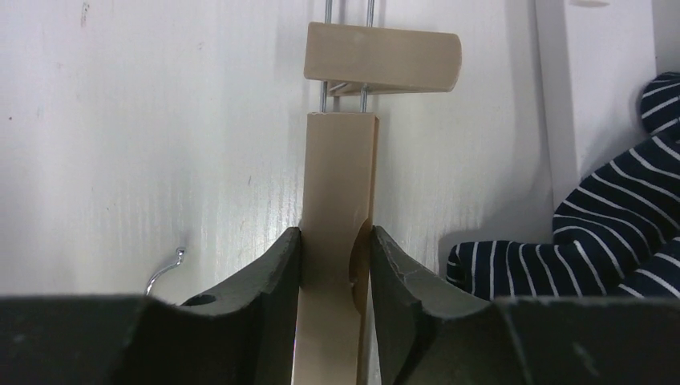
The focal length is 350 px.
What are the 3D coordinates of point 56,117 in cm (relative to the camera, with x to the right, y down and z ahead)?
(-13.5, -3.7, 16.5)

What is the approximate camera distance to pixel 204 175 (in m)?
0.159

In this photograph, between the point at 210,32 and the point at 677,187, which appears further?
the point at 210,32

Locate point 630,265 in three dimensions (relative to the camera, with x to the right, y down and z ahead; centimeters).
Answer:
(9.5, 2.3, 11.1)

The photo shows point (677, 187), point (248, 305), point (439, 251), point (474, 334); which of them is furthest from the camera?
point (439, 251)

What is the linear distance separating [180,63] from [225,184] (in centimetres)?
5.9

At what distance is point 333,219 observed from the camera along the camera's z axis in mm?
132

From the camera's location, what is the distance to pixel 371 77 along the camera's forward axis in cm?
12.4

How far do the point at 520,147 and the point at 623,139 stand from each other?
33 mm

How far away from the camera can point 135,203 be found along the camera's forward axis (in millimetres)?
163

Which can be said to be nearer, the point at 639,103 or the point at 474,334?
the point at 474,334

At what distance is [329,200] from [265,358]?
70mm

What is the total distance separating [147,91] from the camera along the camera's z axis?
0.523 feet

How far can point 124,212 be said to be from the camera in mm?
164

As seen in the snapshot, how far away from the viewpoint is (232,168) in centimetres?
15.7

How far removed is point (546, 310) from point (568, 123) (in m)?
0.119

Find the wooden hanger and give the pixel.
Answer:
(340, 177)

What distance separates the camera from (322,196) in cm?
13.2
